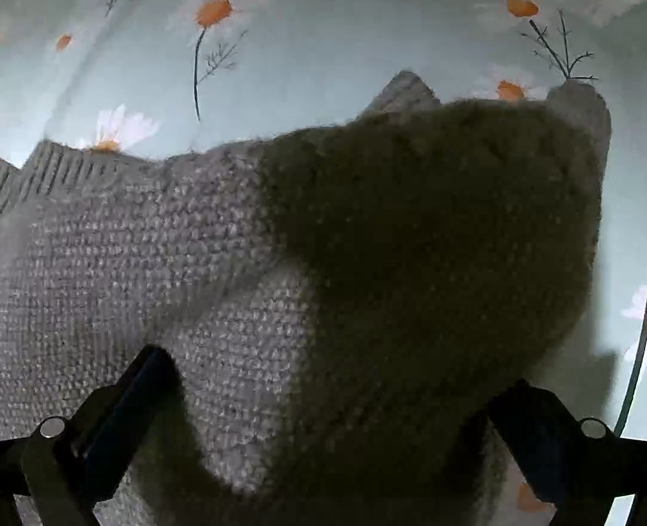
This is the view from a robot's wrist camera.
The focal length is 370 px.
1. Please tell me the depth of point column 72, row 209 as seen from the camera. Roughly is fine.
About 0.12 meters.
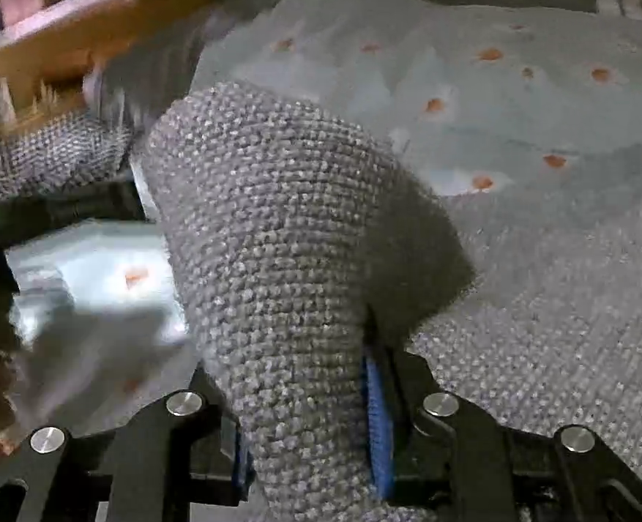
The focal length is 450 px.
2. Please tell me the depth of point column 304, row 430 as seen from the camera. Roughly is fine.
About 0.08 meters.
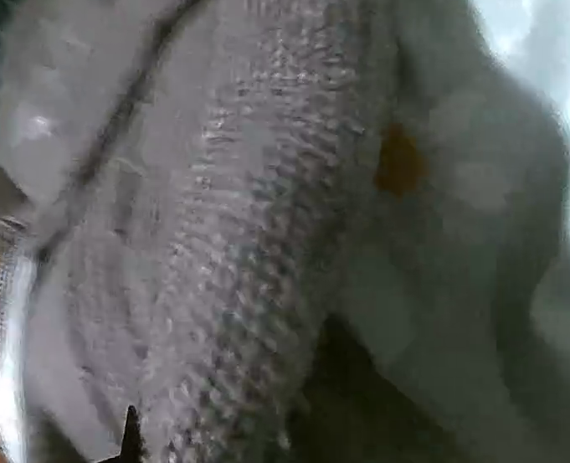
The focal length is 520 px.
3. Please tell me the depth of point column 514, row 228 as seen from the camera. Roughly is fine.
About 0.14 meters.
